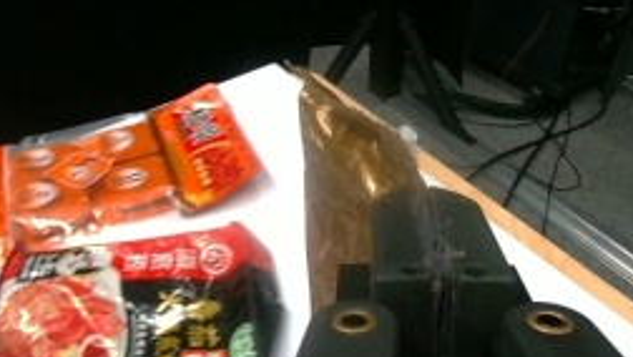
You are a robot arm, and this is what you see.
[request] Which is nearest the camera out of the surface at column 287, row 59 and the surface at column 247, row 142?
[reply] The surface at column 247, row 142.
[request] please estimate depth for the surface at column 162, row 255
[reply] ~0.47 metres.
[request] How far does the surface at column 101, row 13 sit from the surface at column 167, row 315?
[reply] ~0.97 metres.
[request] For this image, determine the depth of the surface at column 425, row 69.
[reply] ~1.63 metres.
[request] How much more depth does the surface at column 616, row 232 have than the surface at column 167, row 315?
[reply] ~0.89 metres.
[request] How far away does the surface at column 101, row 13 sit from the point where this was shot?
[reply] ~1.22 metres.
[request] Any idea how far the surface at column 247, row 142 is from the surface at column 162, row 255?
[reply] ~0.17 metres.
